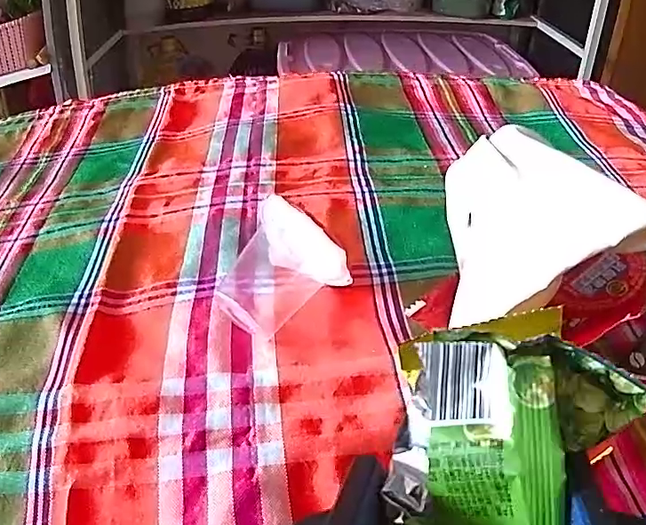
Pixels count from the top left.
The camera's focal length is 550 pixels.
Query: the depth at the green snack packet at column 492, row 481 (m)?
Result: 0.093 m
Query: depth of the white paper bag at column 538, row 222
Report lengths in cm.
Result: 16.4 cm
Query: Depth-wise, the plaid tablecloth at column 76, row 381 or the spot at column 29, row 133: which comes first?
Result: the plaid tablecloth at column 76, row 381
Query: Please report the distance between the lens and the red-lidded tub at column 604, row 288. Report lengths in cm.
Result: 17.5 cm
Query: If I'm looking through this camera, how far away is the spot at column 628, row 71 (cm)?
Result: 107.1 cm
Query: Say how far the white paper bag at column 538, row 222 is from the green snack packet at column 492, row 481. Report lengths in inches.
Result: 3.8 in
